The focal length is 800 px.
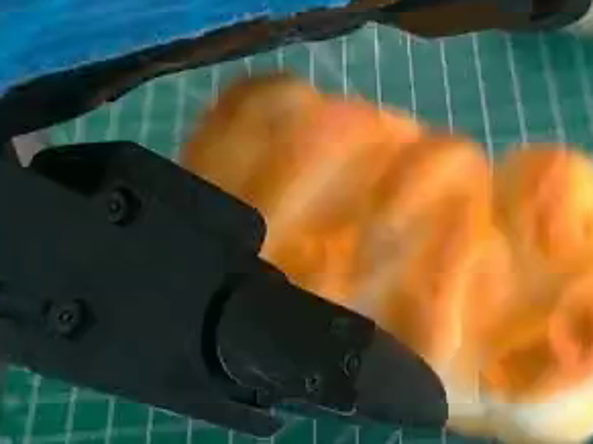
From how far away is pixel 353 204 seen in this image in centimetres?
14.1

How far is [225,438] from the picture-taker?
0.615 ft

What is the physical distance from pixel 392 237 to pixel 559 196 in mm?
32

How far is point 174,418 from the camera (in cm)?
19.3

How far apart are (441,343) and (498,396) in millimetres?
15

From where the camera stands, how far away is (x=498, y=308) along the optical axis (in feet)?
0.461

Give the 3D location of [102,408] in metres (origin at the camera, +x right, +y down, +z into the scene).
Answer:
(-0.045, 0.044, 0.199)

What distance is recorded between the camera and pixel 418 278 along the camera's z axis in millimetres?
139

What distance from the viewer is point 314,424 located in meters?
0.184

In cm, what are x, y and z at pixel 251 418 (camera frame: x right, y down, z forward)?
(-0.5, 2.3, 9.5)

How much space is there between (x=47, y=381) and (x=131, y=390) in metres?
0.130

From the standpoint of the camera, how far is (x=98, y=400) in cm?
20.0

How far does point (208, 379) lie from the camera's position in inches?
3.58

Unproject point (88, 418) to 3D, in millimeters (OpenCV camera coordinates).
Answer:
(-48, 46, 198)

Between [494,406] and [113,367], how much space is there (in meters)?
0.079

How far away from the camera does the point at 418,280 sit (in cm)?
13.9
